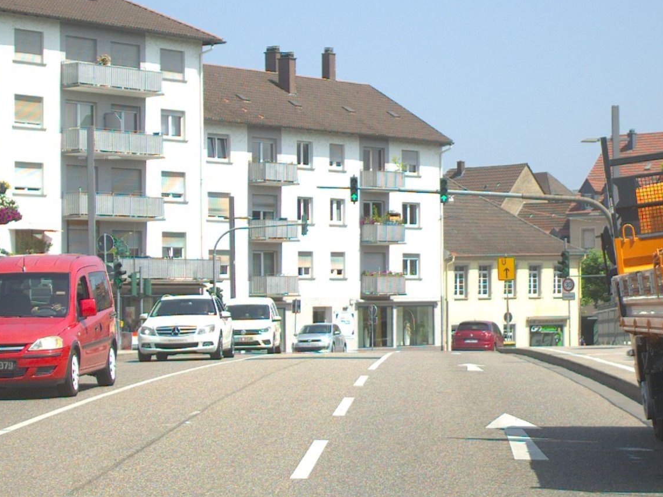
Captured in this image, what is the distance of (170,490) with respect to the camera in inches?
514

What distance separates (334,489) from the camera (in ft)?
43.4

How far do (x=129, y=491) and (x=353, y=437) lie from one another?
4.48 metres

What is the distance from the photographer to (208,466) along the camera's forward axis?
14754 millimetres

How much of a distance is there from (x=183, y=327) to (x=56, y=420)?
23243 millimetres

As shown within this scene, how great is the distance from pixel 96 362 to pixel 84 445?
768cm

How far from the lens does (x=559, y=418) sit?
1975 cm

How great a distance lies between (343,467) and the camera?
1476 cm

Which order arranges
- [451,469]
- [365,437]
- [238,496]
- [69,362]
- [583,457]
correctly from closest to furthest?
[238,496] → [451,469] → [583,457] → [365,437] → [69,362]

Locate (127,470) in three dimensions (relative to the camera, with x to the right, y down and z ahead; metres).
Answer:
(-1.46, 1.58, 14.32)

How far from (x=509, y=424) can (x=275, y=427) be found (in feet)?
7.22

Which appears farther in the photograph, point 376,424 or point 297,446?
point 376,424

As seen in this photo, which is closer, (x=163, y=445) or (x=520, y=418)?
(x=163, y=445)

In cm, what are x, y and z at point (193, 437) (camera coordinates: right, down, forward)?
(-119, 161, 1713)

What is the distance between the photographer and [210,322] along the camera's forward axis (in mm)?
42643

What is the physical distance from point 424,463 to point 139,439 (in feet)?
10.1

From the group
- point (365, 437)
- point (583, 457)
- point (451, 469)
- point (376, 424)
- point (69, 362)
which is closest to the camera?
point (451, 469)

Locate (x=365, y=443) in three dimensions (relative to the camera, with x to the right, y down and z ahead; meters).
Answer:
(0.29, 1.62, 16.75)

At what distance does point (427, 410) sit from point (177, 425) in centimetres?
332

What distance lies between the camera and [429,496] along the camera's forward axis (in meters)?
12.8

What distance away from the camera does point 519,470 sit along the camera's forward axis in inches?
576

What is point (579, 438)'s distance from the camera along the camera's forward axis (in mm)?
17337

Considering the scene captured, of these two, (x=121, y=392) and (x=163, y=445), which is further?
(x=121, y=392)
